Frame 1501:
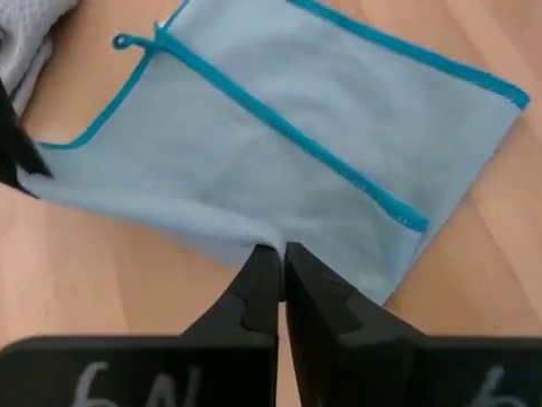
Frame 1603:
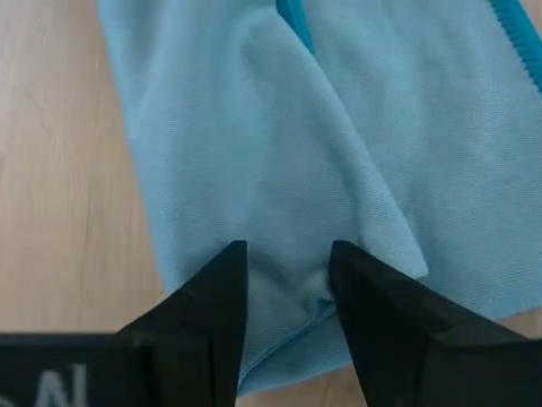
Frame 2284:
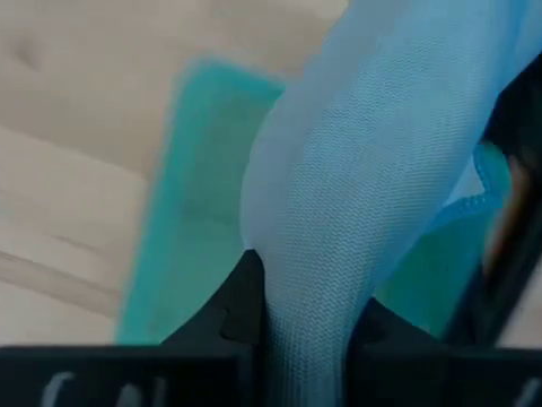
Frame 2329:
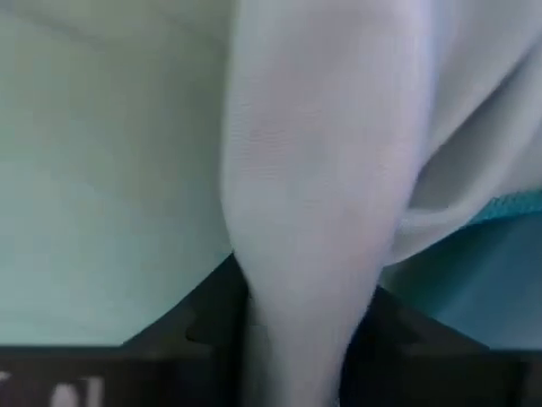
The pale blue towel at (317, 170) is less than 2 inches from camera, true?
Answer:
nope
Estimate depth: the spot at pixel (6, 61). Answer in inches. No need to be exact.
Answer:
3
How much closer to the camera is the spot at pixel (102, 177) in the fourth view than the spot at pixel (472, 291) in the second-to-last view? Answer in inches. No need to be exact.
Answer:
7
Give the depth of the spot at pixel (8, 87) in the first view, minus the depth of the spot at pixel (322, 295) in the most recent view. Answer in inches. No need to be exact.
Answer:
7
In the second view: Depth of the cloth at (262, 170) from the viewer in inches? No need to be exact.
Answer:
5
